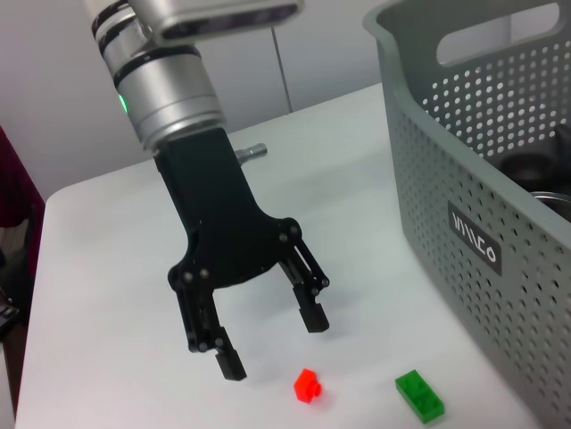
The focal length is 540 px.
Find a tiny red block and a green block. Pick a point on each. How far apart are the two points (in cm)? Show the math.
Tiny red block: pixel (308, 389), depth ≈ 36.4 cm
Green block: pixel (413, 388), depth ≈ 34.8 cm
Gap in the image plane ≈ 6.7 cm
Depth gap = 36.4 - 34.8 = 1.6 cm
Distance = √(gap in the image plane² + depth gap²) = √(6.7² + 1.6²) = 6.9 cm
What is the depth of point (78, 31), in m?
0.67
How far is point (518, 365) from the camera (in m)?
0.31
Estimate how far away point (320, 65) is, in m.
0.76
